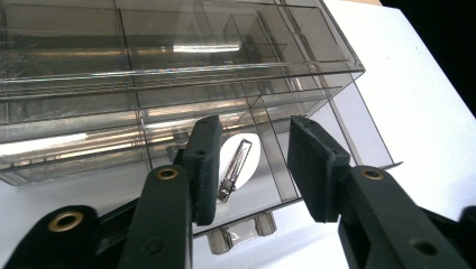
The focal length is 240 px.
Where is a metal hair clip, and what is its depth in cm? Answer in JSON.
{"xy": [227, 188], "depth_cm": 13.9}
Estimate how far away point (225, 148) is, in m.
0.15
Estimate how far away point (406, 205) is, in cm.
6.1
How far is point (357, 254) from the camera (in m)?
0.07
